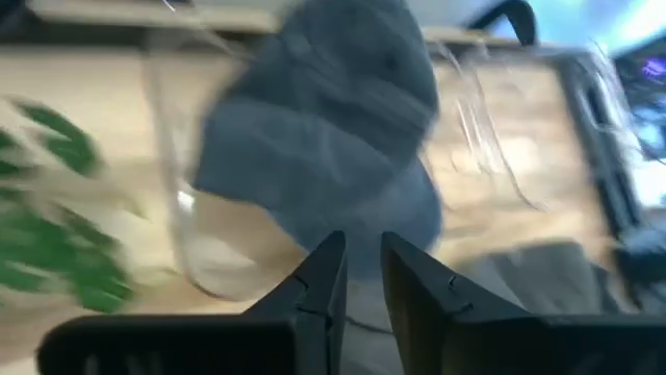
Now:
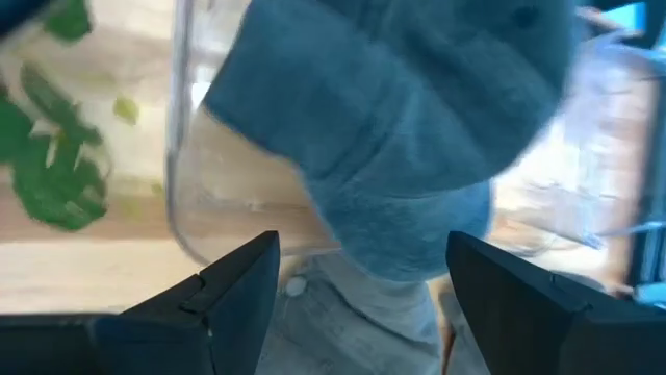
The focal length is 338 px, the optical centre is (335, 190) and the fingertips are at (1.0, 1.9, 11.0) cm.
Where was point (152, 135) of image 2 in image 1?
[158, 235]
